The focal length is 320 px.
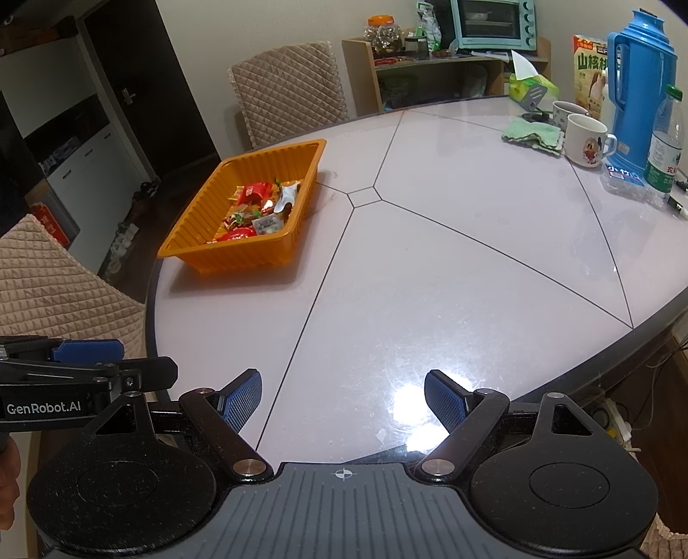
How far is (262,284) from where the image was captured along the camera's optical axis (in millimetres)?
415

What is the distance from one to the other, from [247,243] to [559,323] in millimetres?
366

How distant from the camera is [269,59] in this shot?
3.319ft

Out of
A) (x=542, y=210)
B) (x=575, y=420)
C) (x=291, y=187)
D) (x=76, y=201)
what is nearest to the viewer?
(x=575, y=420)

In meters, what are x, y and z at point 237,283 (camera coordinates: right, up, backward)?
(-0.148, 0.019, -0.427)

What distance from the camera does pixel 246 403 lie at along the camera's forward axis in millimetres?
110

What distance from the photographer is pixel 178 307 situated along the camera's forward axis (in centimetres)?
42.6

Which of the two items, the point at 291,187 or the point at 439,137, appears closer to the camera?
the point at 291,187

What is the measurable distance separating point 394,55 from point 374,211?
108.5 centimetres

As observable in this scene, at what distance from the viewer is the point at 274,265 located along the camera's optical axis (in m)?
0.432

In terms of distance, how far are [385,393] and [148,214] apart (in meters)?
2.856

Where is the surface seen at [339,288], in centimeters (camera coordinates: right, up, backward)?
(-0.6, 1.1, -38.2)

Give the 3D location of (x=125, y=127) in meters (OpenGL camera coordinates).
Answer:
(-2.133, 1.660, -2.260)

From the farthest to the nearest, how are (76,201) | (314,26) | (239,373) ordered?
(76,201), (314,26), (239,373)

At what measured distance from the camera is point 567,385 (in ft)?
0.805

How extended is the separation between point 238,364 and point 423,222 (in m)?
0.303

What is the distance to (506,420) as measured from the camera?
79 millimetres

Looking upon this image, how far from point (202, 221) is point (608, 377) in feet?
1.974

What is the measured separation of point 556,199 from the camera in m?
0.406

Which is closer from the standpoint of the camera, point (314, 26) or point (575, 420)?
point (575, 420)

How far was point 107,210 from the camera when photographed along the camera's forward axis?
2.034m

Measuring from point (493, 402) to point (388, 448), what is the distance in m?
0.200

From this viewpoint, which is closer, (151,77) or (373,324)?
(373,324)
